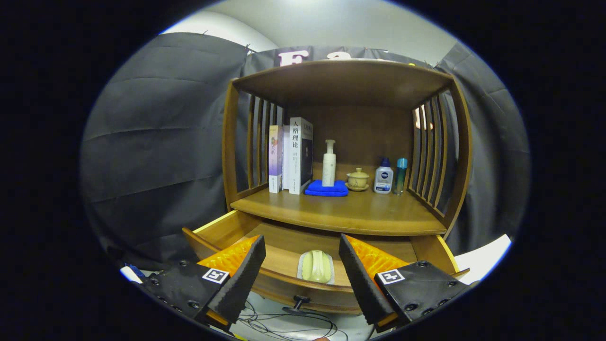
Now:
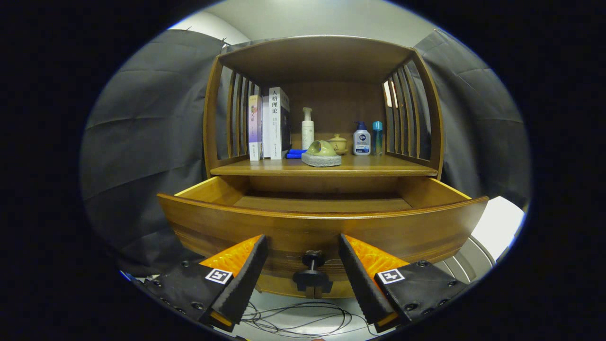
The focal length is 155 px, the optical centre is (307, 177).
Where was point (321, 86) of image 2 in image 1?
[348, 111]
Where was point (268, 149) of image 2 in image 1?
[287, 183]
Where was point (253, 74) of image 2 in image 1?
[274, 97]
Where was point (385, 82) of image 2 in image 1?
[416, 109]
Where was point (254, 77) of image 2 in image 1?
[277, 99]
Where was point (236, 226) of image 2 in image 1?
hidden
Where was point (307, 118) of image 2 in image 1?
[329, 151]
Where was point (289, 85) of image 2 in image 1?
[314, 108]
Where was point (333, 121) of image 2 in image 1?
[357, 151]
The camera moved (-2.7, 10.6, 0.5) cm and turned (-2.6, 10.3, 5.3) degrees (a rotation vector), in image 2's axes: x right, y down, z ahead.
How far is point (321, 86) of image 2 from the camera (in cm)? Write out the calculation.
Same point in image 1: (348, 111)
Lens distortion: too large to triangulate
Estimated depth ≈ 54.9 cm
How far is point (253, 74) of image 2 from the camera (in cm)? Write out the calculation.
Same point in image 1: (274, 97)
Lens distortion: too large to triangulate
Estimated depth ≈ 42.1 cm
